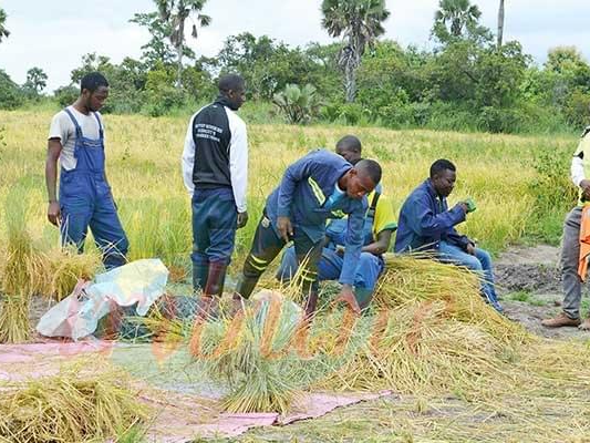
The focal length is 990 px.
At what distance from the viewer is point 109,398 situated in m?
3.68

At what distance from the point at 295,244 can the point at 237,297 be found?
518 millimetres

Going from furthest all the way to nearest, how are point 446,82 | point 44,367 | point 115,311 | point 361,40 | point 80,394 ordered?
point 361,40 → point 446,82 → point 115,311 → point 44,367 → point 80,394

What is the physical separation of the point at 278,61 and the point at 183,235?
32.2 meters

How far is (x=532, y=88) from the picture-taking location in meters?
39.5

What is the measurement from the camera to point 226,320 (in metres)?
4.52

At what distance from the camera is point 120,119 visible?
101ft

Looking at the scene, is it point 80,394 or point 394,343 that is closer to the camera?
point 80,394

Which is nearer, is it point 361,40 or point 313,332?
point 313,332

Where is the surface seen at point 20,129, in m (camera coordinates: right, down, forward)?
(-5.99, -2.02, 21.21)

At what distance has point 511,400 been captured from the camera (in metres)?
4.64

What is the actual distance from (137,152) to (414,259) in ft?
35.2

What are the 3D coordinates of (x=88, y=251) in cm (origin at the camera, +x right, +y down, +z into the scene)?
(-140, 21, 660)

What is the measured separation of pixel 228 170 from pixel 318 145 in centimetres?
1377

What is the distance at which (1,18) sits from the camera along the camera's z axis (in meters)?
50.9

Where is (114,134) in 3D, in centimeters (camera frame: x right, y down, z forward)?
(-391, -189, 2121)

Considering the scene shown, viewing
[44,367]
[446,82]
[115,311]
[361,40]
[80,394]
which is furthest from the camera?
[361,40]

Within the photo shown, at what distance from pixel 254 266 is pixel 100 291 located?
38.0 inches

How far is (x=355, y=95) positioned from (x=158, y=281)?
1446 inches

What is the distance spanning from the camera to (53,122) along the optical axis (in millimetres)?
5950

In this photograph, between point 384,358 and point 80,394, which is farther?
point 384,358

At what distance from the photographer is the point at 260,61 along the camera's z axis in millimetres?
45214

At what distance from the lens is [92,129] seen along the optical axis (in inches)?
242
